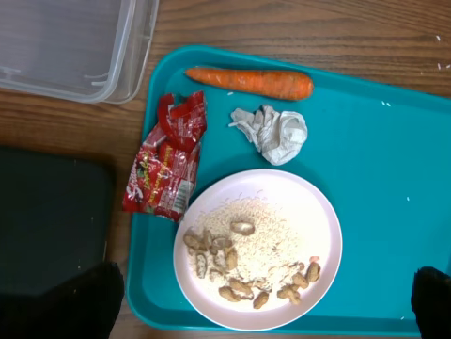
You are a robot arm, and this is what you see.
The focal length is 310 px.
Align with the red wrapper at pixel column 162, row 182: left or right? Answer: Left, as far as I can tell.
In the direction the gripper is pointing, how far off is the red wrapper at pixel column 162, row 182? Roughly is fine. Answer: Looks like 19 cm.
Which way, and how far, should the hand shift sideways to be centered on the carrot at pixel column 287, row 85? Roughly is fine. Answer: Close to 2 cm to the right.
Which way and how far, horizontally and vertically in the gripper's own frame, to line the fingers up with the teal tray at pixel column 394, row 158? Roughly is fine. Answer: It's 15 cm to the right and 8 cm down.
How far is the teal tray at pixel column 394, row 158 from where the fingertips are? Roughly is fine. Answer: That's about 32 cm.
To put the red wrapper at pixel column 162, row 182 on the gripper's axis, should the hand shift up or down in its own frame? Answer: Move the gripper down.
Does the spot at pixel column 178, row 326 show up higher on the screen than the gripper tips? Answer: No.
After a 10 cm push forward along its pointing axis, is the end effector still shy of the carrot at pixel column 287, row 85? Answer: yes
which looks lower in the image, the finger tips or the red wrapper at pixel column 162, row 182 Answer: The finger tips are lower in the image.
